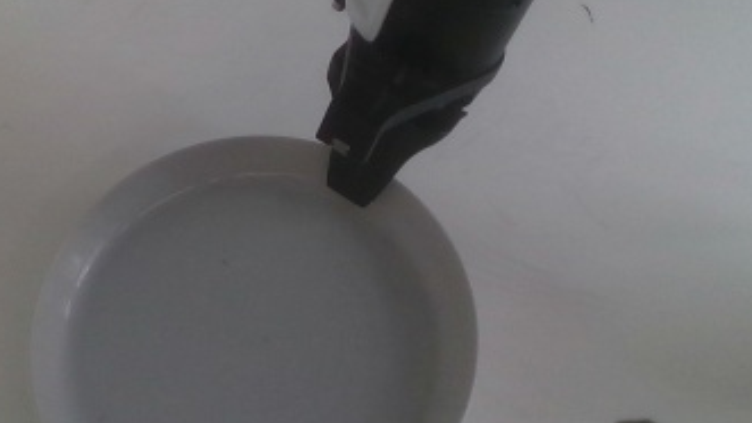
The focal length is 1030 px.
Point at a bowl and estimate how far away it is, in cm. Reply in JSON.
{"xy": [248, 342], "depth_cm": 47.2}
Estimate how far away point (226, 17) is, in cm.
63.1
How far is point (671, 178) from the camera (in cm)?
54.9
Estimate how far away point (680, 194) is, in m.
0.543
